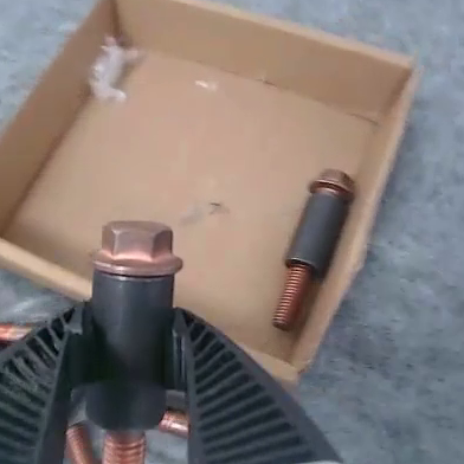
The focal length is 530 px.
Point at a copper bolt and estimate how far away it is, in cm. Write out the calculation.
Position in the image: (135, 247)
Edges: (102, 248), (172, 248)
Span in the image = 172 - 102 = 70 px
Actual span: about 1.5 cm
Distance from the camera = focal length * actual span / span in the image = 530 * 1.5 / 70 = 11.4 cm
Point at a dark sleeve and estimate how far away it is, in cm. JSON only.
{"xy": [126, 360], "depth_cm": 11.5}
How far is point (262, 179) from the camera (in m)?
0.26
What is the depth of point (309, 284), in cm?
22.7
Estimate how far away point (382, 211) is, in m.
0.25
